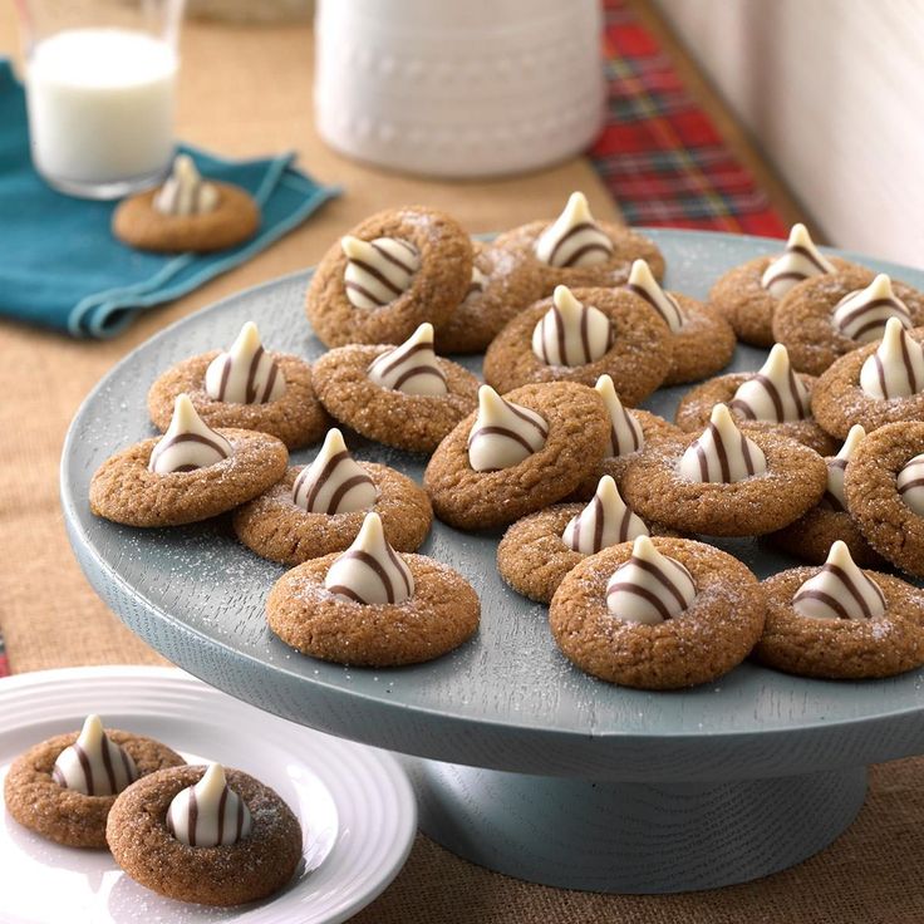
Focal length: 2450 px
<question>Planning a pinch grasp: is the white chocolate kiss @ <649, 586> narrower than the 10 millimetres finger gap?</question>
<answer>No.</answer>
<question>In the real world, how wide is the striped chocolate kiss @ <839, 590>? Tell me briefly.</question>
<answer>Somewhere near 22 millimetres.</answer>
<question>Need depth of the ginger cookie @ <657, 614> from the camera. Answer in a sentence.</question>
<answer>It's roughly 620 millimetres from the lens.</answer>
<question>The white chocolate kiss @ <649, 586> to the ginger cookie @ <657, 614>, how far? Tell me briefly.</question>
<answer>Roughly 7 millimetres in a straight line.</answer>
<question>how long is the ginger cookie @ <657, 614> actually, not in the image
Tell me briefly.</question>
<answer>Looks like 55 millimetres.</answer>
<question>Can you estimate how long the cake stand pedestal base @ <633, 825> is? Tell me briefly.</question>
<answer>121 millimetres or so.</answer>
